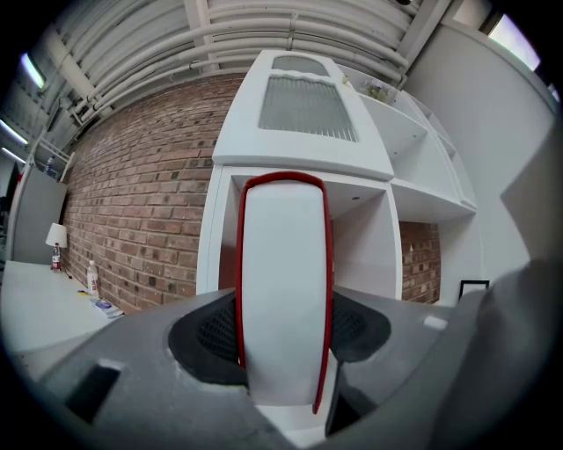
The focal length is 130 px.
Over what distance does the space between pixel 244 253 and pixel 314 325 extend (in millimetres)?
75

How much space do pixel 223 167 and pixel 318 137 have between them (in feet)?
0.502

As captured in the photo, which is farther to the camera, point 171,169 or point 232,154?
point 171,169

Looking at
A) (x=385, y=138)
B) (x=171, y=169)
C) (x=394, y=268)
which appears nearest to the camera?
(x=394, y=268)

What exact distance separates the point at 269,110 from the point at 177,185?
521mm

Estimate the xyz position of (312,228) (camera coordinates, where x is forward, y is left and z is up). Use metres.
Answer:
(0.094, -0.022, -0.005)

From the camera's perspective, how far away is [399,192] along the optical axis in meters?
0.229

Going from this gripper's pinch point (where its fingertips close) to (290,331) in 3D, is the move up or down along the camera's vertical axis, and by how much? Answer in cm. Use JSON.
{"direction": "down", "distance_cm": 2.7}

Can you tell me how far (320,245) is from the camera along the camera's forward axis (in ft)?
0.300

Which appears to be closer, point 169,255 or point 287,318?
point 287,318

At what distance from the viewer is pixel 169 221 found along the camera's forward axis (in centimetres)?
45.1

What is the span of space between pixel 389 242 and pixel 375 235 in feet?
0.119

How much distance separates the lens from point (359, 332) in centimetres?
6.0

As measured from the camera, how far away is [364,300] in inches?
2.69

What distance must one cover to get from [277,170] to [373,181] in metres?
0.161

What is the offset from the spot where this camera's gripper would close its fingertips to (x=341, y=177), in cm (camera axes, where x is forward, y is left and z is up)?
(7.8, -8.5, 12.4)

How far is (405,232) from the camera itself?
51.4 cm

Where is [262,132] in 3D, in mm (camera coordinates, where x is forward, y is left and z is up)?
(181, 29, 140)

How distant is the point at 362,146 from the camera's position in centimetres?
19.2

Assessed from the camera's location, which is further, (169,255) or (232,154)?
(169,255)

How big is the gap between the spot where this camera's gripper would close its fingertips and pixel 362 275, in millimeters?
217

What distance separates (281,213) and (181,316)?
0.087 m

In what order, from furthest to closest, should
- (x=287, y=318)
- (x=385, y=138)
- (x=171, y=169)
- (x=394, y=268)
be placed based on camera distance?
(x=171, y=169), (x=385, y=138), (x=394, y=268), (x=287, y=318)

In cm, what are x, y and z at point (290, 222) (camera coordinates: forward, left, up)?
(9.5, -0.7, 0.0)

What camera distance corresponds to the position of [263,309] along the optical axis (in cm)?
8.5

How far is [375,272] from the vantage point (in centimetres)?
20.7

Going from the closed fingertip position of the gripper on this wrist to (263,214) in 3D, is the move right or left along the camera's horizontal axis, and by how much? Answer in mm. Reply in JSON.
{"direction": "left", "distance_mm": 21}
